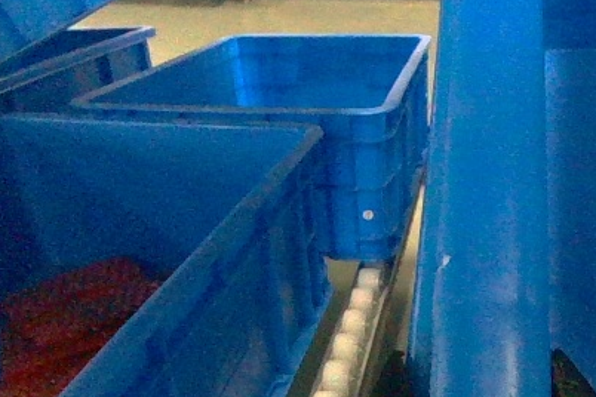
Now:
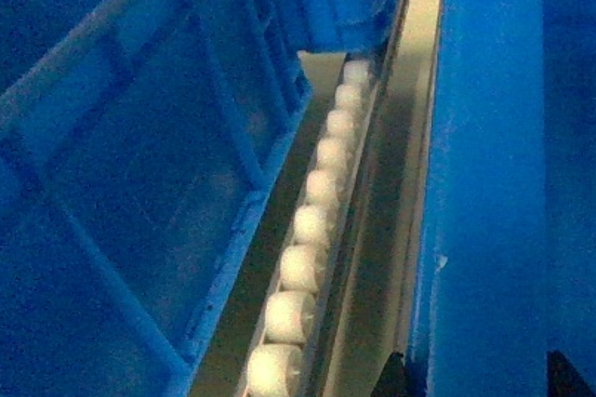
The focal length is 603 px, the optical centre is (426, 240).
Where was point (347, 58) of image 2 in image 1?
[361, 265]
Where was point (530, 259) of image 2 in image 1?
moved
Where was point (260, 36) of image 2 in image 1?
[304, 250]
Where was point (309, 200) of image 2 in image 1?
[323, 387]
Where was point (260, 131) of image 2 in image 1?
[291, 324]
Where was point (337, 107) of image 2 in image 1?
[351, 307]
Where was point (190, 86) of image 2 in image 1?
[253, 289]
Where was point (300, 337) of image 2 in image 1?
out of view
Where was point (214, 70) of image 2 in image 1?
[270, 276]
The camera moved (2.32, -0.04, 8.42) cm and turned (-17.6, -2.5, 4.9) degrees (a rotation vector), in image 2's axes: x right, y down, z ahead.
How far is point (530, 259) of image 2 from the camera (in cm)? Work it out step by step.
In image 1: it moved, so can't triangulate
Depth by eye: about 8.6 cm
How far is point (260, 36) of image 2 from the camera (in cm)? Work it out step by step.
In image 1: (304, 250)
Lens distortion: small
Corrected for the turn = (304, 250) rotated by (17.6, 2.5, -4.9) degrees = (320, 70)
Disparity in x = 320 - 260 = 60 px
Pixels from centre = 320 - 426 = -106 px
Depth = (focal length * move right - pixels from centre * move ahead) / disparity = (603 * 2.32 - (-106) * 8.42) / 60 = (1398.96 - (-892.52)) / 60 = 2291.48 / 60 = 38.2 cm
